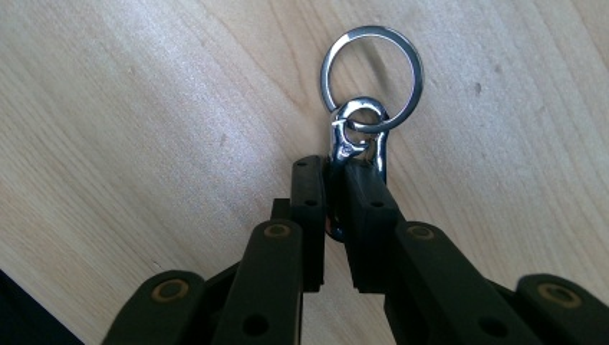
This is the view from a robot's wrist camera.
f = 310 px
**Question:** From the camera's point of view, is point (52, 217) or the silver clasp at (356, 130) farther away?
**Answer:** Point (52, 217) is more distant.

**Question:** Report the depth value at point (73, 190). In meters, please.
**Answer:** Estimated at 0.11 m.

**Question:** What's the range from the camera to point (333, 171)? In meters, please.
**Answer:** Maybe 0.09 m.

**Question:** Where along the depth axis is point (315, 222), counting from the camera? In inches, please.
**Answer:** Its depth is about 3 in.

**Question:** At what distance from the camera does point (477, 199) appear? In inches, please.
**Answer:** It's roughly 4 in from the lens.

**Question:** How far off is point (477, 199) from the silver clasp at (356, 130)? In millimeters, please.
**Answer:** Around 56 mm.

